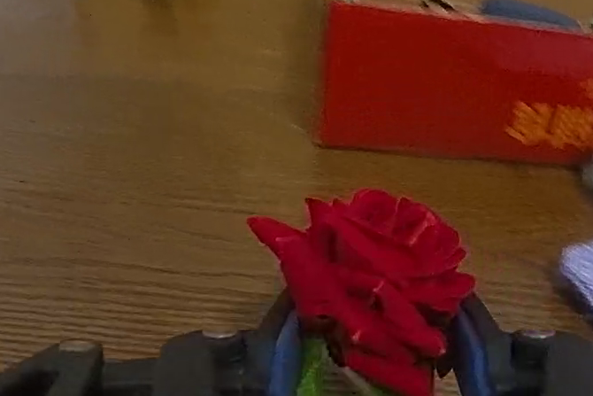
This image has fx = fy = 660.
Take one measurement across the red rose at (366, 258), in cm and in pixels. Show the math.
Physical span ≈ 3.6 cm
Edge pixels: (325, 339), (398, 196)
Span in the image = √((398 - 325)² + (339 - 196)²) = 161 px
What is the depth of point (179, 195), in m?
0.26
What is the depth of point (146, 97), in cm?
32.2
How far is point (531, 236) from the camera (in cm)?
26.3
